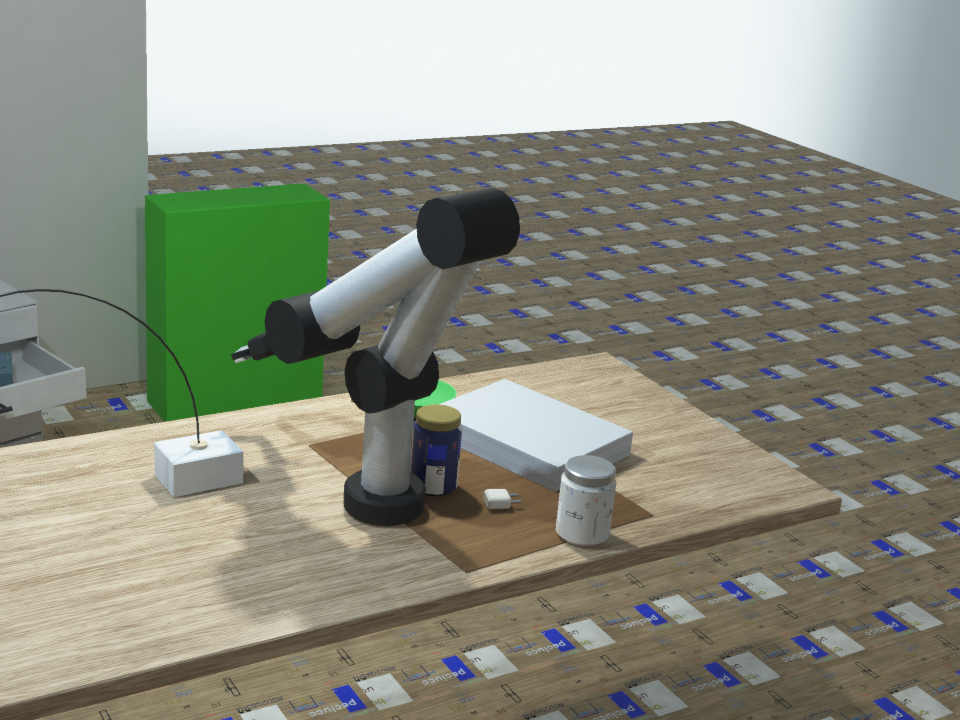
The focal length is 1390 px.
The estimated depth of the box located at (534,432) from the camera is 7 feet.
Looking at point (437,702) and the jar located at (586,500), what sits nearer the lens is the jar located at (586,500).
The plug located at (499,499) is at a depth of 6 feet.
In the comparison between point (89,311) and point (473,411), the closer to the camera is point (473,411).
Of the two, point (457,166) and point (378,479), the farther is point (457,166).
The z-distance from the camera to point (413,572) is 6 feet.
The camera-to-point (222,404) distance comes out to 13 feet.
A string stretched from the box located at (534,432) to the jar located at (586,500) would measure 1 foot.
